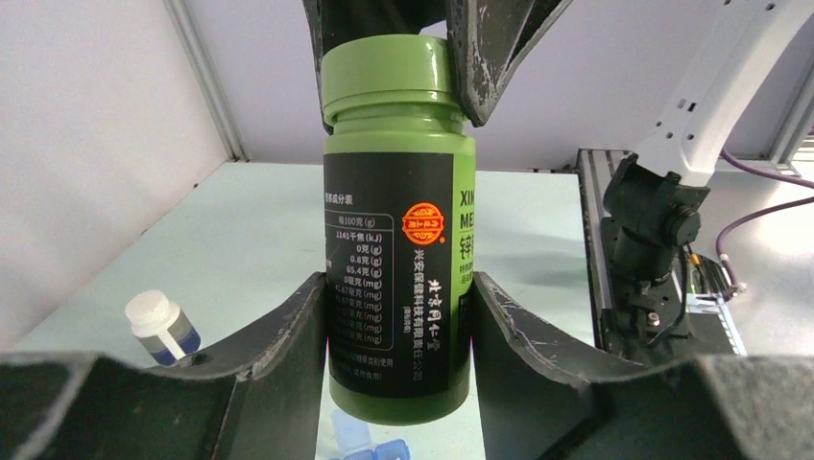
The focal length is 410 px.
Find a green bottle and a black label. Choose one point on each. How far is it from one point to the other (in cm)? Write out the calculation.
Green bottle: at (399, 150), depth ≈ 11.2 cm
Black label: at (388, 189), depth ≈ 11.5 cm
Offset in the image plane ≈ 1.1 cm
Depth offset = 11.5 - 11.2 = 0.3 cm
Total distance = √(offset in the image plane² + depth offset²) = √(1.1² + 0.3²) = 1.1 cm
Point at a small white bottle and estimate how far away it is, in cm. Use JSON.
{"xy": [165, 333], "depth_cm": 44.0}
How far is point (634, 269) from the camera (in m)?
0.471
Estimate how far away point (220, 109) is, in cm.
87.1
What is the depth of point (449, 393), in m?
0.128
